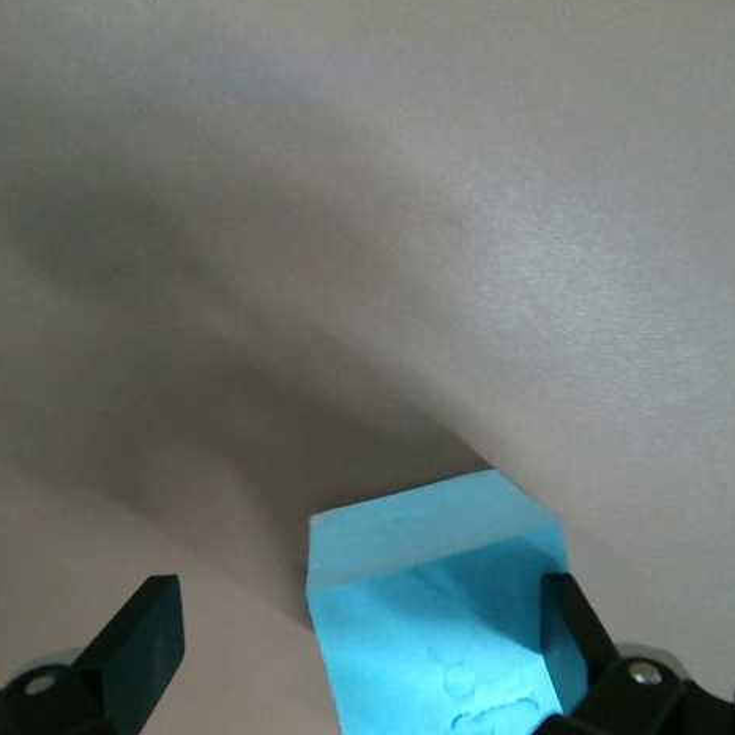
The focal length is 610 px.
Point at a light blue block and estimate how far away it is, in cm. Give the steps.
Pixel: (425, 576)
Opposite edges: (309, 603), (538, 603)
Span in the image = 538 − 309 = 229 px
Physical span ≈ 5.4 cm
Distance = focal length × physical span / span in the image = 610 × 5.4 / 229 = 14.4 cm
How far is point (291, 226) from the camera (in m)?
0.179
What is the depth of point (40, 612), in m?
0.201
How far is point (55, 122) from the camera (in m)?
0.171
